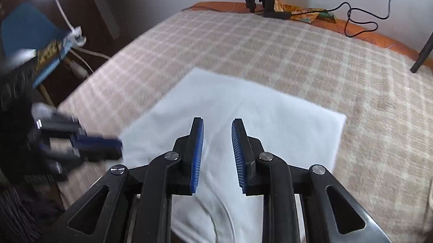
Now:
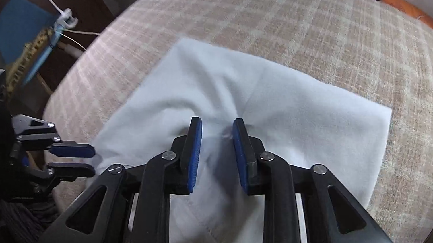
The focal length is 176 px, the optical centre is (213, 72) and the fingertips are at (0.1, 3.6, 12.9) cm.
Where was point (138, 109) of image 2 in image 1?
[154, 121]
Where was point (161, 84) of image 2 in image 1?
[174, 102]
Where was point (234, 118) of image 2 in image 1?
[233, 119]
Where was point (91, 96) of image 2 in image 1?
[109, 108]
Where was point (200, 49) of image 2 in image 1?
[206, 76]
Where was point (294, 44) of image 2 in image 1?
[276, 75]
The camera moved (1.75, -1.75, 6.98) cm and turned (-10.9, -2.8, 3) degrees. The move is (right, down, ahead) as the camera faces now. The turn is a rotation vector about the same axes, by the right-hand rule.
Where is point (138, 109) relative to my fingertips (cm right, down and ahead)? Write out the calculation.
Match in image 1: (154, 121)
Lens distortion: too large to triangulate
Estimated depth ~ 16.4 cm
Right of the camera ~ -7.6 cm
Down from the camera ~ 3.8 cm
From the fingertips = (right, down, depth) - fingertips = (-7.6, 3.8, 16.4) - (0.1, 3.6, 12.9) = (-7.7, 0.2, 3.5) cm
Would the fingertips close on that exact spot? no
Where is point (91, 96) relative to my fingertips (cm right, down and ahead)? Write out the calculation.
Match in image 1: (109, 108)
Lens distortion: too large to triangulate
Estimated depth ~ 24.4 cm
Right of the camera ~ -20.6 cm
Down from the camera ~ 4.1 cm
From the fingertips = (right, down, depth) - fingertips = (-20.6, 4.1, 24.4) - (0.1, 3.6, 12.9) = (-20.7, 0.5, 11.5) cm
Would the fingertips close on that exact spot? no
